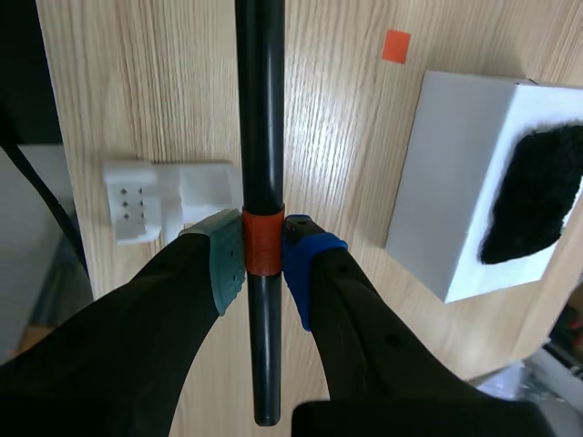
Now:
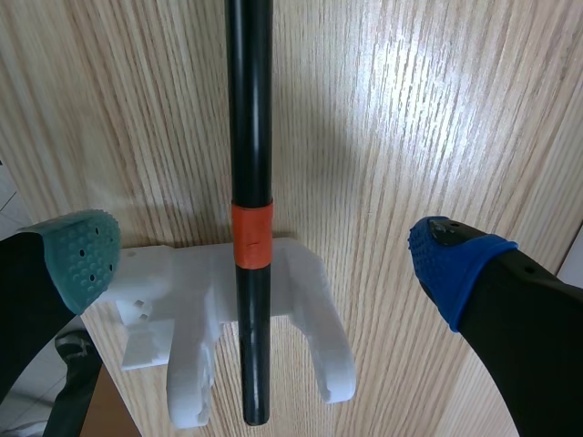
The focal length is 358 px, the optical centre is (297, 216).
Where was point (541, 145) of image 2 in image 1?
[370, 118]
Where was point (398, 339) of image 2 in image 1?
hidden
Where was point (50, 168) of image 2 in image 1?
[84, 100]
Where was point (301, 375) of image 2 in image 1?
hidden
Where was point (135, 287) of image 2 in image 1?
[134, 177]
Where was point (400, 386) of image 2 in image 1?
hidden
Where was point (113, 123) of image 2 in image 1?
[129, 76]
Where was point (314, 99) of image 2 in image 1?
hidden
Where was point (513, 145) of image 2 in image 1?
[355, 116]
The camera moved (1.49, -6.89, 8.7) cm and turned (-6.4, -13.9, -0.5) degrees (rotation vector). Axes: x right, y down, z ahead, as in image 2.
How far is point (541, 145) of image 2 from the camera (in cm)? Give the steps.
Match in image 1: (370, 118)
Lens distortion: small
Without the rotation = (370, 118) rotated by (6.4, 13.9, 0.5) degrees = (474, 64)
Shift in y = 64 - 145 = -81 px
Pixels from centre = 64 - 216 = -152 px
Depth = (focal length * move down - pixels from centre * move ahead) / shift = (358 * (-6.89) - (-152) * 8.7) / (-81) = (-2466.62 - (-1322.4)) / (-81) = -1144.22 / (-81) = 14.1 cm
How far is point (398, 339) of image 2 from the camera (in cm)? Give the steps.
Match in image 1: hidden, so can't triangulate
Depth by eye ≈ 20.1 cm
